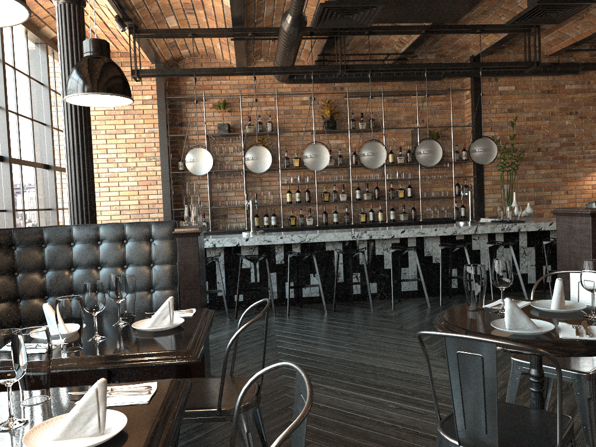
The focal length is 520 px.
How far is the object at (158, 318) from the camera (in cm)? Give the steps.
Edge pixels: (132, 327), (173, 297)
Actual size ≈ 23.3 cm
Apparent size = √((173 - 132)² + (327 - 297)²) = 51 px
Depth = focal length × actual size / apparent size = 520 × 23.3 / 51 = 237.6 cm
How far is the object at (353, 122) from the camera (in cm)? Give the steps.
Edge pixels: (352, 112), (353, 130)
Actual size ≈ 28.3 cm
Apparent size = √((353 - 352)² + (130 - 112)²) = 18 px
Depth = focal length × actual size / apparent size = 520 × 28.3 / 18 = 817.6 cm
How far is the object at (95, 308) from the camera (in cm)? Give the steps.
Edge pixels: (96, 280), (96, 342)
Actual size ≈ 26.1 cm
Apparent size = 342 - 280 = 62 px
Depth = focal length × actual size / apparent size = 520 × 26.1 / 62 = 218.9 cm
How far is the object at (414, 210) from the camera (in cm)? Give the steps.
Edge pixels: (413, 202), (413, 221)
Actual size ≈ 30.4 cm
Apparent size = 221 - 202 = 19 px
Depth = focal length × actual size / apparent size = 520 × 30.4 / 19 = 832.0 cm
